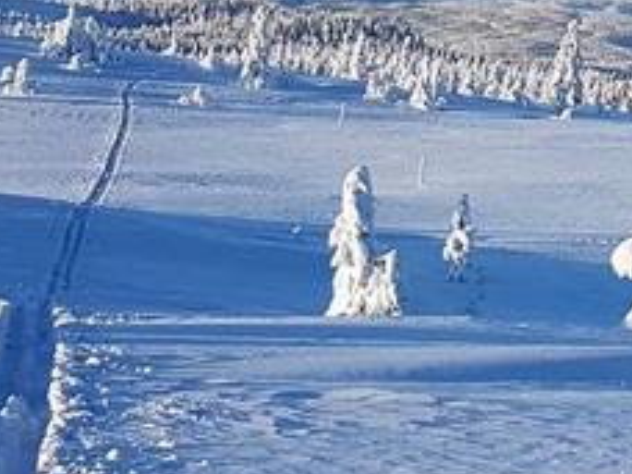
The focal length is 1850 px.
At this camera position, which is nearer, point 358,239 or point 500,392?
point 500,392

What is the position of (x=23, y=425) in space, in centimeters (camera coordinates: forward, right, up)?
(1930, -285, -187)

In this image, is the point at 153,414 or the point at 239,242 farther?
the point at 239,242

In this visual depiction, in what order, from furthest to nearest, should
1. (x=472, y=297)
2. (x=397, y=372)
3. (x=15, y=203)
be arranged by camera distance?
(x=15, y=203), (x=472, y=297), (x=397, y=372)

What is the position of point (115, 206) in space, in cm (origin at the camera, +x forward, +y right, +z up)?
(5872, -602, 96)

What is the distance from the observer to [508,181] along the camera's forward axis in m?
78.0

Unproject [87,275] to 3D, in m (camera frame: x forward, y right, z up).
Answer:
(39.53, -4.60, -0.78)

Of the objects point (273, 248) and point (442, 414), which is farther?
point (273, 248)

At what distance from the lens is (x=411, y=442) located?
18339 mm

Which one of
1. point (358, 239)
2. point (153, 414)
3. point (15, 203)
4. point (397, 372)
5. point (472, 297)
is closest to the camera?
point (153, 414)

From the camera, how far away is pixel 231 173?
7717 centimetres

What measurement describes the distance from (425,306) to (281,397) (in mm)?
23224

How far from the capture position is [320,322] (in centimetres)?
3119

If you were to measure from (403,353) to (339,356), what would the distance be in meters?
0.89

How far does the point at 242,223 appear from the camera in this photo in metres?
59.0

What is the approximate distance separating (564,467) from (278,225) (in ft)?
139

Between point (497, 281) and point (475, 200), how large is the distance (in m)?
20.9

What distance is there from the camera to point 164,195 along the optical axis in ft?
217

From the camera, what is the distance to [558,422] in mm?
19839

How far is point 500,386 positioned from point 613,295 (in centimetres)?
2737

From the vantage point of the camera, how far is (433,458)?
57.4 ft

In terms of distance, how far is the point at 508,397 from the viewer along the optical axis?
21754 mm

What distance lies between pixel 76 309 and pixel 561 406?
12438mm
